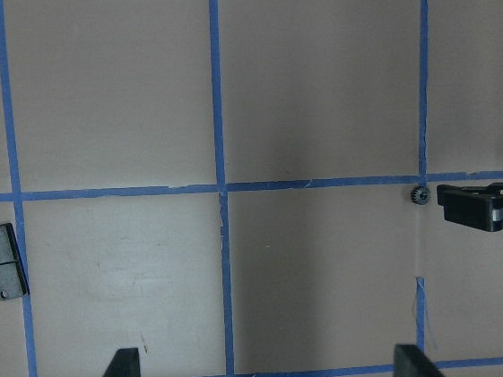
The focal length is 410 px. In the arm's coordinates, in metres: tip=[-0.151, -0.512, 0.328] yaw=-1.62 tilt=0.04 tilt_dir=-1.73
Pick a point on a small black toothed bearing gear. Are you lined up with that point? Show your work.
Small black toothed bearing gear: pixel (420, 194)
Spot straight below the gripper: (232, 222)
Gap right in the picture ~ 0.227 m
Gap up in the picture ~ 0.031 m
Picture right, in the arm's axes = (cos(yaw), sin(yaw)) = (cos(-1.62), sin(-1.62)) = (-0.049, -0.999)
Picture up, in the arm's axes = (-sin(yaw), cos(yaw)) = (0.999, -0.049)
Move = gap right * picture right + gap up * picture up = 0.227 * (-0.049, -0.999) + 0.031 * (0.999, -0.049) = (0.020, -0.228) m
Goal = tip + move = (-0.151, -0.512) + (0.020, -0.228) = (-0.131, -0.740) m
Distance to move = sqrt(0.020**2 + (-0.228)**2) = 0.229 m
Lined up (within 0.02 m)? 0.229 >= 0.02, so no
